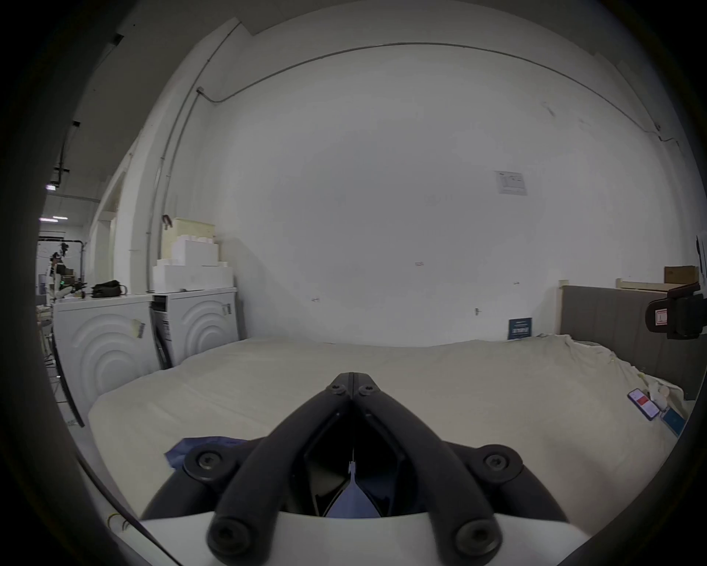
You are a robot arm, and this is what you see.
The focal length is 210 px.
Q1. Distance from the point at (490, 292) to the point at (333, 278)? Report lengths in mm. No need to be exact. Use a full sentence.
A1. From the point at (333, 278) to the point at (490, 292) it is 951 mm.

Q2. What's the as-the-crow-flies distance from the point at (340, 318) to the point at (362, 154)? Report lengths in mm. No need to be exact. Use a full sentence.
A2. Measured in 3D, the distance from the point at (340, 318) to the point at (362, 154) is 1068 mm.

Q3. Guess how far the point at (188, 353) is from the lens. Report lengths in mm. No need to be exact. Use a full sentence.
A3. The z-distance from the camera to the point at (188, 353) is 882 mm.

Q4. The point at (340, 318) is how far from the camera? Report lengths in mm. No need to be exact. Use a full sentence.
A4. From where the picture was taken, the point at (340, 318) is about 1271 mm away.

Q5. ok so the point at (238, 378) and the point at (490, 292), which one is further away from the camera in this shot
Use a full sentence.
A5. Comparing how far the point at (238, 378) and the point at (490, 292) are from the camera, the farther is the point at (490, 292).

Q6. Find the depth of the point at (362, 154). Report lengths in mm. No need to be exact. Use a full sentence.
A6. In camera coordinates, the point at (362, 154) has a depth of 1200 mm.

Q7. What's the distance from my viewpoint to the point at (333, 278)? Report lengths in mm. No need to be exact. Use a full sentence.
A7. Looking through the camera, the point at (333, 278) is about 1275 mm away.

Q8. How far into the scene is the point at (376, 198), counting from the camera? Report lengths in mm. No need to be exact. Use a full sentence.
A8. The point at (376, 198) has a depth from the camera of 1191 mm.

